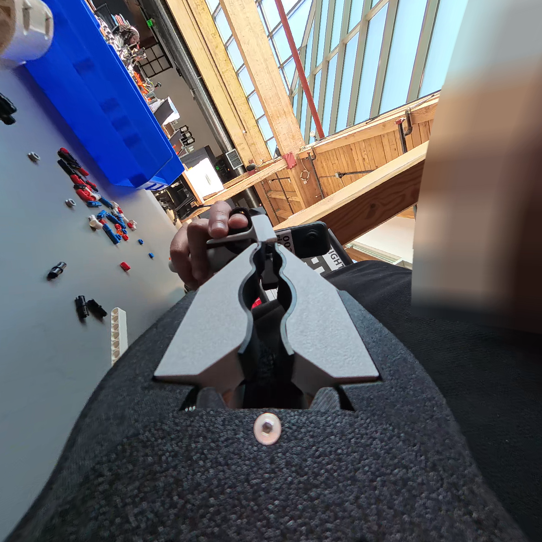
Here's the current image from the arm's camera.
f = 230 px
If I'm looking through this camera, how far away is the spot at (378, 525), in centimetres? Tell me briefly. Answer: Approximately 3.8 centimeters.
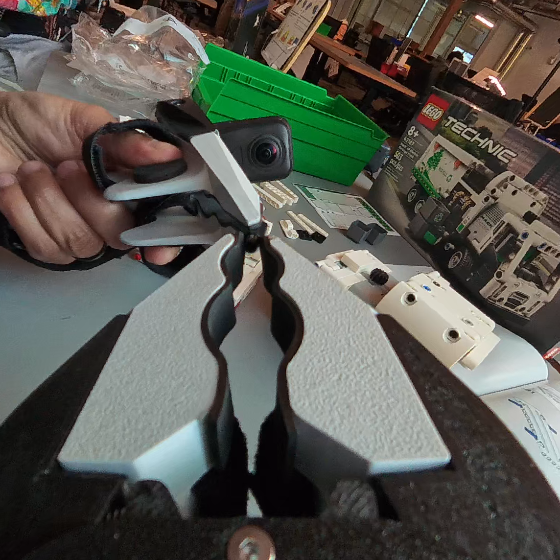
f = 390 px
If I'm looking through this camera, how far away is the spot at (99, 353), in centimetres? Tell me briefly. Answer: Approximately 8.3 centimeters.
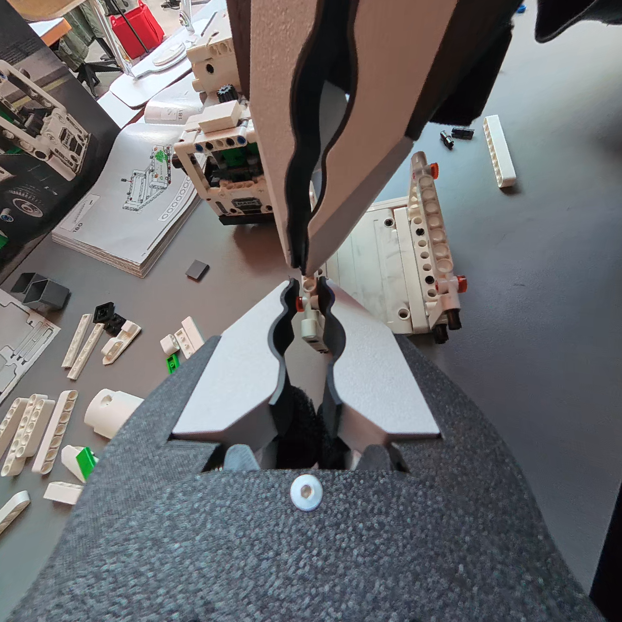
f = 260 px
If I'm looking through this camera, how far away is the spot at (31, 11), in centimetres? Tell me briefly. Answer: Approximately 28.7 centimeters.
